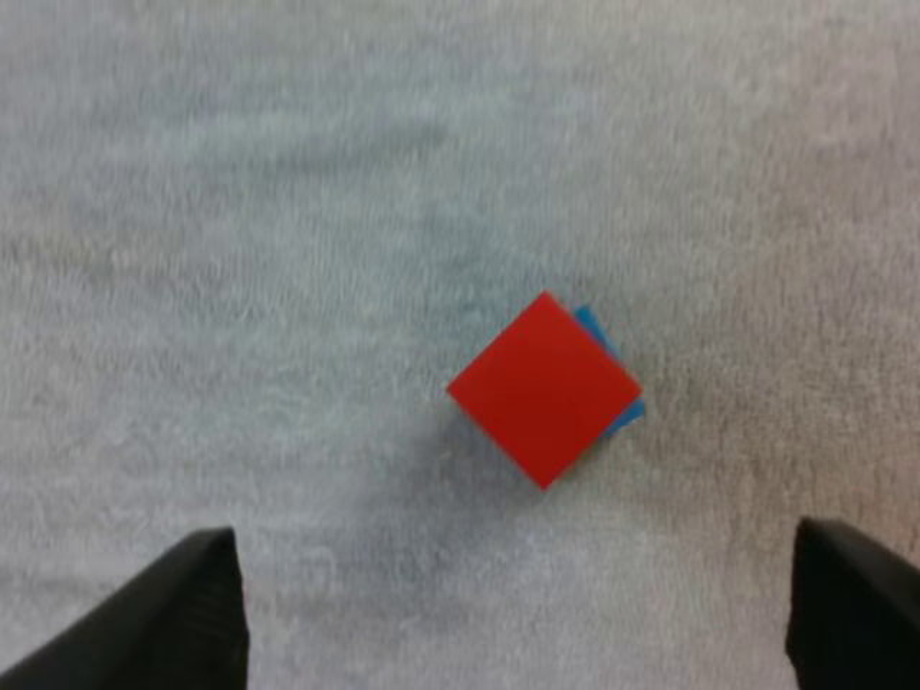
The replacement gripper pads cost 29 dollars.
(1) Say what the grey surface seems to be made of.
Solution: It seems to be made of a woven or fuzzy fabric.
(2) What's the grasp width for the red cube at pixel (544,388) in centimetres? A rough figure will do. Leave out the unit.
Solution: 4
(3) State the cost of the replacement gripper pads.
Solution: The replacement gripper pads cost 29 dollars.
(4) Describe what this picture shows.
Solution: A red block sits on top of a partly hidden blue one on a grey, textured surface, with two dark gripper fingers at the bottom corners.
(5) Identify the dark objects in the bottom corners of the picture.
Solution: They look like the two fingers of a gripper.
